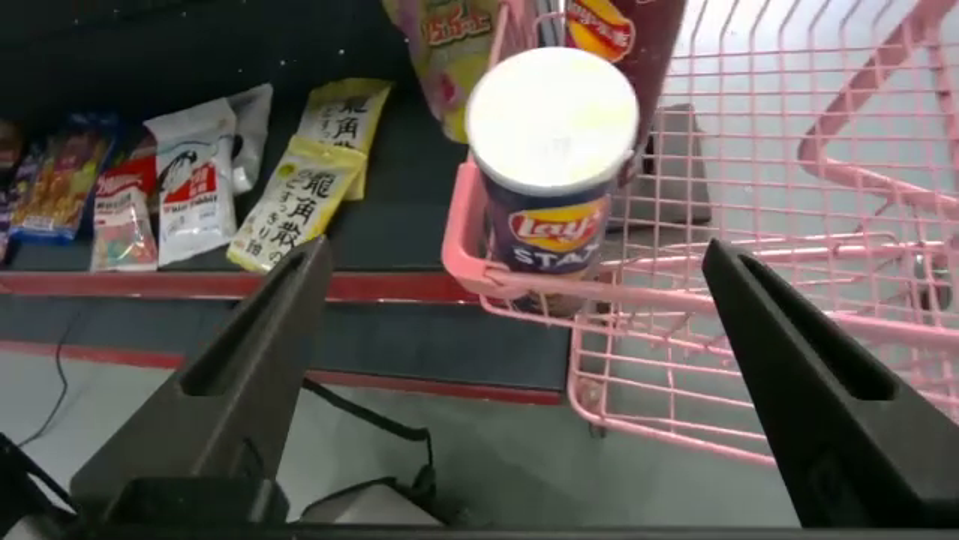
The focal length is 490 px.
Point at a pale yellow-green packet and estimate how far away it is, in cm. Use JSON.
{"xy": [318, 170], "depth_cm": 62.5}
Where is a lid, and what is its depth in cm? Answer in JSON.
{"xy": [550, 107], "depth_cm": 18.9}
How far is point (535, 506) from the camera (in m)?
0.89
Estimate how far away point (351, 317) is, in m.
1.02
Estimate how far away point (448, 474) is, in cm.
95.3
